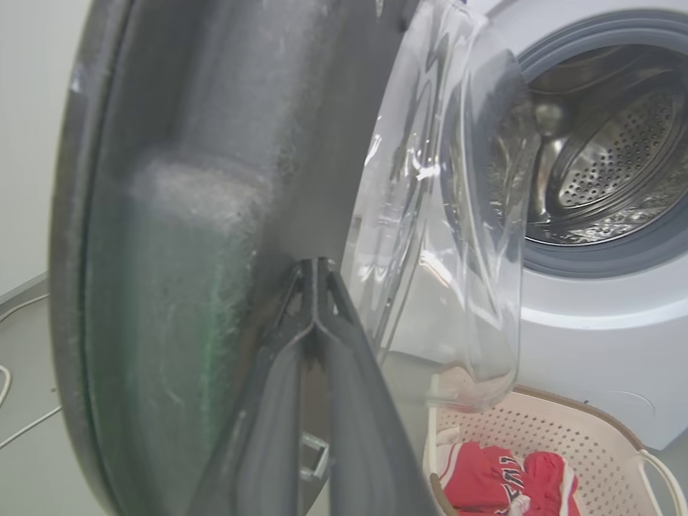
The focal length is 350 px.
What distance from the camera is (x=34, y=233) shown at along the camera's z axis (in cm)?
74.7

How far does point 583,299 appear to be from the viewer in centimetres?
55.3

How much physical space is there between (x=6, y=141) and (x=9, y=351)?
0.450 meters

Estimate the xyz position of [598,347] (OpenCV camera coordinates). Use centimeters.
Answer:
(39.9, 14.0, 56.6)

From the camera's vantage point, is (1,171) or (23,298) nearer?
(1,171)

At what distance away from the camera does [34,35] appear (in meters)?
0.601

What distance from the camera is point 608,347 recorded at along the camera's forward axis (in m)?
0.562

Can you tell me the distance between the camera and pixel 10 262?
2.421ft

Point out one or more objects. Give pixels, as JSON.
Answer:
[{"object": "door", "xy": [174, 216]}]

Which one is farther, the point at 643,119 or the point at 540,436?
the point at 643,119

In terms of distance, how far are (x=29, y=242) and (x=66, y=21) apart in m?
0.483

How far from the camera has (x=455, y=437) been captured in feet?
1.980

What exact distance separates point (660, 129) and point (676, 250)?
380 mm

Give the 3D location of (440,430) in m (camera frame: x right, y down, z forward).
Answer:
(0.160, 0.287, 0.599)

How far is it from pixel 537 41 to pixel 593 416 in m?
0.536

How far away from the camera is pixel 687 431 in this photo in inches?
27.34

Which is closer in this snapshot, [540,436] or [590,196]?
[540,436]

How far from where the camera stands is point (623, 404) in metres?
0.607
